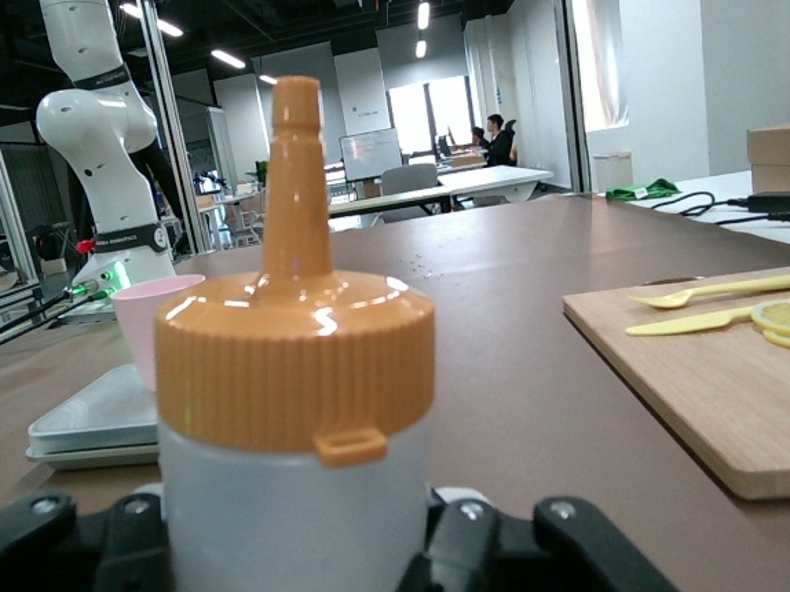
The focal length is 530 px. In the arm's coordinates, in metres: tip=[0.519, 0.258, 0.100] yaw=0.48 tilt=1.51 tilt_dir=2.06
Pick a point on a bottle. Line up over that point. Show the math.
Bottle: pixel (296, 365)
Spot straight below the gripper: below the image
Gap right in the image: about 0.013 m
Gap up in the image: about -0.075 m, after correcting for the viewing angle (in raw pixels, the point is above the landing spot)
Image right, in the arm's axes = (cos(yaw), sin(yaw)) = (cos(0.48), sin(0.48)) = (0.887, 0.462)
Image up, in the arm's axes = (-sin(yaw), cos(yaw)) = (-0.462, 0.887)
Move = gap right * image right + gap up * image up = 0.013 * (0.887, 0.462) + (-0.075) * (-0.462, 0.887) = (0.046, -0.061) m
Target = tip + move = (0.519, 0.258) + (0.046, -0.061) = (0.565, 0.197) m
Length of the move = sqrt(0.046^2 + (-0.061)^2) = 0.076 m
Already lined up (within 0.02 m)? 0.076 >= 0.02, so no
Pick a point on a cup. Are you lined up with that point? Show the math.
Cup: pixel (136, 303)
Spot straight below the gripper: below the image
Gap right in the image: about -0.150 m
Gap up in the image: about 0.239 m
Image right, in the arm's axes = (cos(yaw), sin(yaw)) = (cos(0.48), sin(0.48)) = (0.887, 0.462)
Image up, in the arm's axes = (-sin(yaw), cos(yaw)) = (-0.462, 0.887)
Move = gap right * image right + gap up * image up = -0.150 * (0.887, 0.462) + 0.239 * (-0.462, 0.887) = (-0.243, 0.143) m
Target = tip + move = (0.519, 0.258) + (-0.243, 0.143) = (0.276, 0.401) m
Length of the move = sqrt((-0.243)^2 + 0.143^2) = 0.282 m
Lined up (within 0.02 m)? 0.282 >= 0.02, so no
